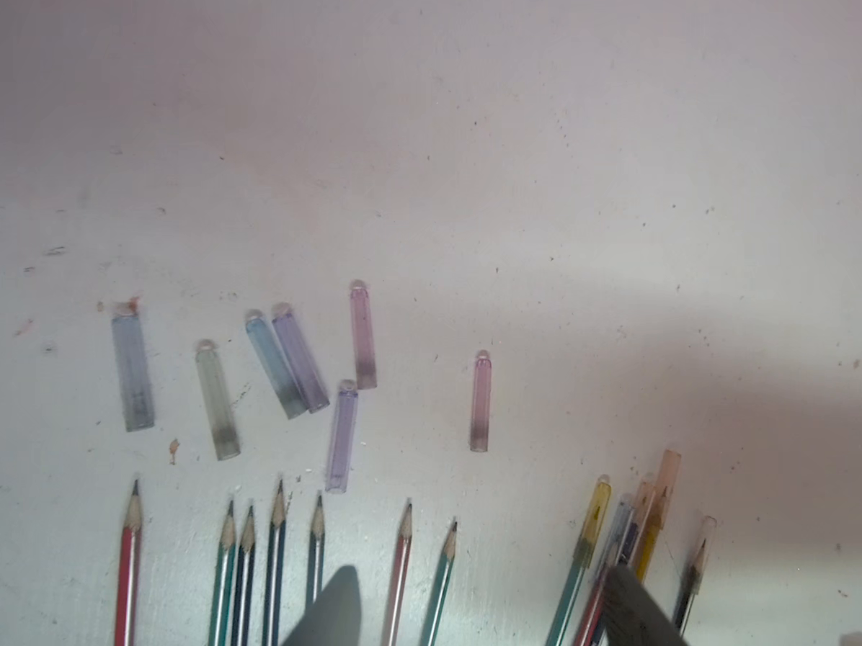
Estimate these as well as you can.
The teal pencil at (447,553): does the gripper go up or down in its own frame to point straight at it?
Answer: Down.
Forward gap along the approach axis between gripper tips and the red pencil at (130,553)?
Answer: 83 millimetres.
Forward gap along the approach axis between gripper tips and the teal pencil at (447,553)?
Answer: 120 millimetres.
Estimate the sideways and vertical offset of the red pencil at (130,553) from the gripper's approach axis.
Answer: 153 millimetres left / 91 millimetres down.
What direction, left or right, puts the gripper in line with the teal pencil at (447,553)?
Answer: Left.
